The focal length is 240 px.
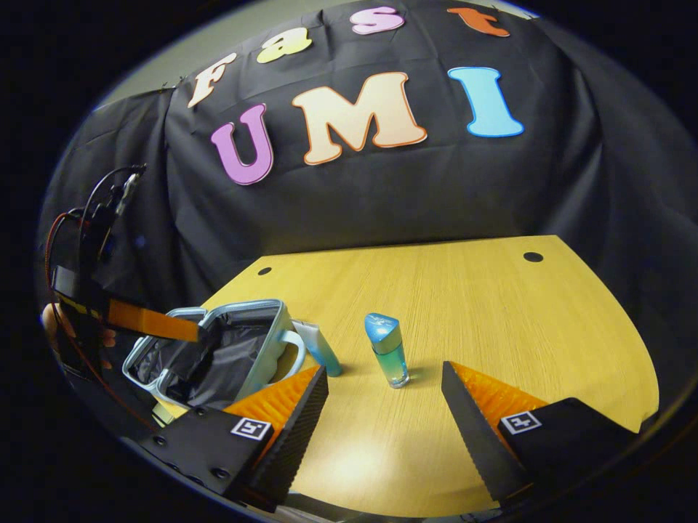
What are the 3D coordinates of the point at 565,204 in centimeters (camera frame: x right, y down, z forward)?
(65.1, -21.6, 46.8)

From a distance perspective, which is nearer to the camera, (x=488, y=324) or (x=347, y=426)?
(x=347, y=426)

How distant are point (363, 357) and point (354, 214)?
0.496m

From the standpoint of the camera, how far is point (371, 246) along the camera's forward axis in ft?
2.525

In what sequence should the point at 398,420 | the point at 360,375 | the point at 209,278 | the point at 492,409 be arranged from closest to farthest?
the point at 492,409
the point at 398,420
the point at 360,375
the point at 209,278

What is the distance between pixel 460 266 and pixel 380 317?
14.77 inches

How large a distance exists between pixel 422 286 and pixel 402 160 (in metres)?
0.392

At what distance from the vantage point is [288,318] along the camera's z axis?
0.446m

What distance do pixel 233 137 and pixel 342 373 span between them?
35.22 inches

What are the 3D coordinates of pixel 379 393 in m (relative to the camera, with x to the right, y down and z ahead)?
(0.037, 0.214, 0.285)

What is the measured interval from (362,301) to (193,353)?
0.404 m

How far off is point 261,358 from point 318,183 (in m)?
0.576

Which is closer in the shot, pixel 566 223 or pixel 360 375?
pixel 360 375

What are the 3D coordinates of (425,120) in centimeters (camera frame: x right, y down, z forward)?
(18.9, -44.3, 50.5)

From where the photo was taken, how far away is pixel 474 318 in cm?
36.3

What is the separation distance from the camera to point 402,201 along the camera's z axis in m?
0.648

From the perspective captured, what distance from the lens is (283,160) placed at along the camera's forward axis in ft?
2.214

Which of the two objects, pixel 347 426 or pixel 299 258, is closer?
pixel 347 426

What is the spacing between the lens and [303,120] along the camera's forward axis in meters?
0.590

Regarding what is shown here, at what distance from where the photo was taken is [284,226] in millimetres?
809

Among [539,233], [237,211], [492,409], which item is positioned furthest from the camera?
[237,211]

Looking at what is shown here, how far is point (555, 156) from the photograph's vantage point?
1.347ft

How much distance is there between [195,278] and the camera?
3.336ft
